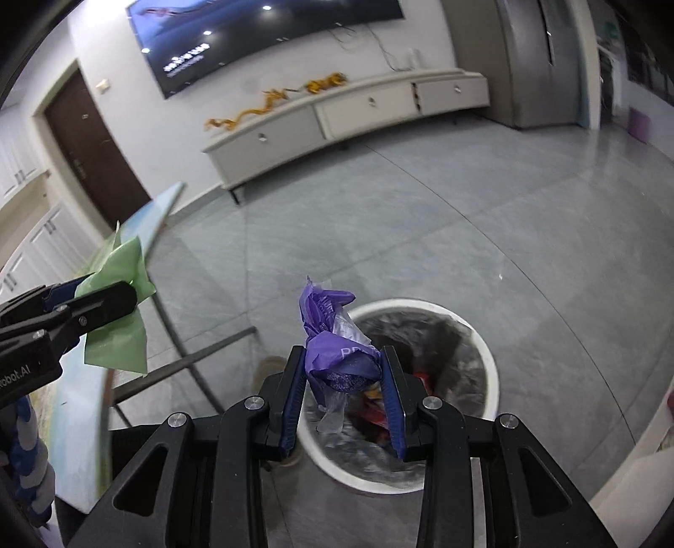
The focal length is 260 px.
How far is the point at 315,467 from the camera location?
0.447 m

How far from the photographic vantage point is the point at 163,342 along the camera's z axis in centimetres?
83.3

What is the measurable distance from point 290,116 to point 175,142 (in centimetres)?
78.9

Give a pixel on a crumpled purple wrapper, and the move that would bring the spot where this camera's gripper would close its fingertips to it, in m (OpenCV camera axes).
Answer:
(339, 358), offset (-0.002, -0.008, -0.030)

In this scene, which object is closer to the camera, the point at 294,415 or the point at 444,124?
the point at 294,415

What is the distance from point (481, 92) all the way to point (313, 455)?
6.377 feet

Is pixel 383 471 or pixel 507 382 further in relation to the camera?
pixel 507 382

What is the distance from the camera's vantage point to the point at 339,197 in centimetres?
108.0

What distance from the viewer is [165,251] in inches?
53.36

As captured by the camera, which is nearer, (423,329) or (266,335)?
(423,329)

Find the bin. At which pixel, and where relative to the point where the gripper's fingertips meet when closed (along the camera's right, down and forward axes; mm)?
[491,358], offset (168, 45, 124)

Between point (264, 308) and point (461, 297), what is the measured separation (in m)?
0.569

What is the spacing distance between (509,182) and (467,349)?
3.150 feet

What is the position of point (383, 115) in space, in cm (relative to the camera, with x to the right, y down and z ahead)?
(23.1, -97.9, 124.0)

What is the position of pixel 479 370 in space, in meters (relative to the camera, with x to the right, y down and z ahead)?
(0.150, 0.092, 0.247)

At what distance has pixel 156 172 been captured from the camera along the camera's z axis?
1285mm

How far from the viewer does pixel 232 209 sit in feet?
4.462

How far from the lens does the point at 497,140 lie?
1.127m

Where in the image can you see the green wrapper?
(120, 333)

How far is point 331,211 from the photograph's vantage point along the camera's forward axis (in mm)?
1025
